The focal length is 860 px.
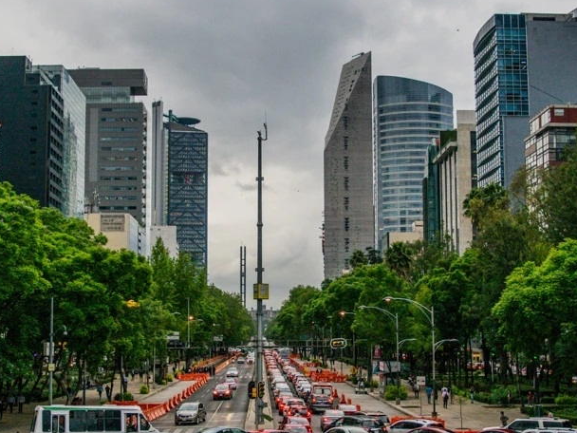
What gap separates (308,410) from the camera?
2557 inches

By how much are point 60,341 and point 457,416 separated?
29.7 m

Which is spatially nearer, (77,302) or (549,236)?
(77,302)

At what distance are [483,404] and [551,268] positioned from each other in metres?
25.2

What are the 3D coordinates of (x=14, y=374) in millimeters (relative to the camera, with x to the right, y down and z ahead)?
(-17000, 9811, 52488)

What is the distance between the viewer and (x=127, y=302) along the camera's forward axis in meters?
60.4

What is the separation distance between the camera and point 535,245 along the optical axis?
235ft

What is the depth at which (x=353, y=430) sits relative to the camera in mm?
39077

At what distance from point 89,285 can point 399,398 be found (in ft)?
103

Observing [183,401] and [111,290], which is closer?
[111,290]

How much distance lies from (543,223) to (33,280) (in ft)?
163

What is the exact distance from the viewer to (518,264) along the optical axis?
241 ft

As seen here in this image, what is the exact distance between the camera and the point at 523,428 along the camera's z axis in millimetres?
43740

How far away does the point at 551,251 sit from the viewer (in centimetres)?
5900

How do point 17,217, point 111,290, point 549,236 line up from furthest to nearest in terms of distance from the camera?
point 549,236 → point 111,290 → point 17,217

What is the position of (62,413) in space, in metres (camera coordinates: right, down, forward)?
(-10.47, 9.10, 39.13)

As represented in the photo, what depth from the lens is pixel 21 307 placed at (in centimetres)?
5509

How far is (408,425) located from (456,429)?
755cm

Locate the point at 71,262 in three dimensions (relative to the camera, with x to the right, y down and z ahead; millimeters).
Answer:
(-14828, 3149, 58103)

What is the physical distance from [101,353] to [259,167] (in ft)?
65.4

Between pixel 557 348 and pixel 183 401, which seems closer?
pixel 557 348

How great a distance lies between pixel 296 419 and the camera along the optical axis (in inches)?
1882

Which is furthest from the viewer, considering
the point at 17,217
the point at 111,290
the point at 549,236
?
the point at 549,236
